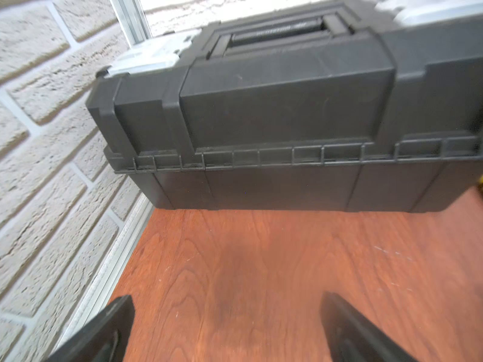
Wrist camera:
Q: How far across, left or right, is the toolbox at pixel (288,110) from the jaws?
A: right 2.0 in
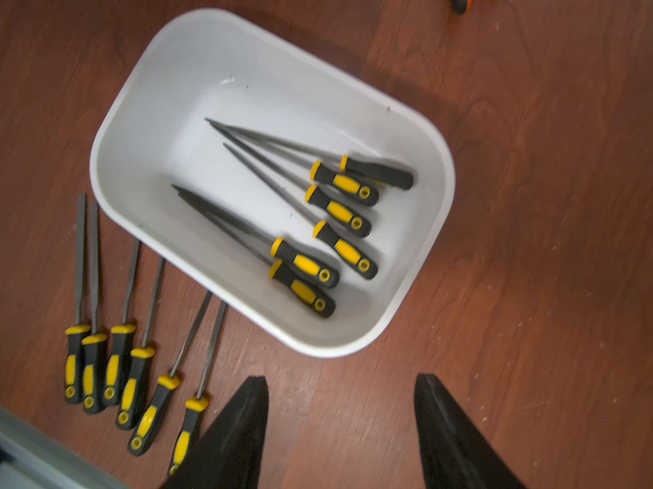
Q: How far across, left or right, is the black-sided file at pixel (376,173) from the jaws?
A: right 0.9 in
